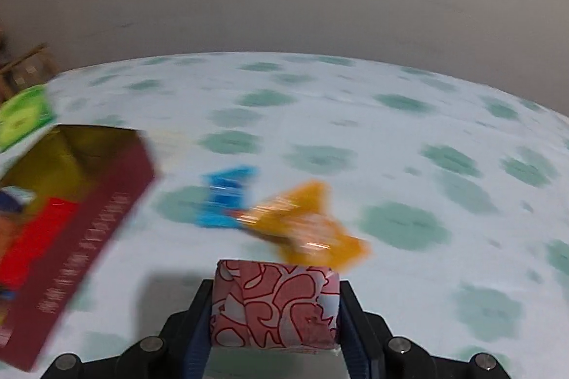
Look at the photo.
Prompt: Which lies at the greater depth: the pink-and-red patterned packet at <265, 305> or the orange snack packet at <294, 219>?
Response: Depth comparison of the pink-and-red patterned packet at <265, 305> and the orange snack packet at <294, 219>: the farther is the orange snack packet.

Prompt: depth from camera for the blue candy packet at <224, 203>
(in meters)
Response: Seen from the camera, the blue candy packet at <224, 203> lies at a depth of 0.224 m.

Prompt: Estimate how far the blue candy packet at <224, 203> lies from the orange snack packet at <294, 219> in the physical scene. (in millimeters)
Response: The segment joining the orange snack packet at <294, 219> and the blue candy packet at <224, 203> has a length of 60 mm.

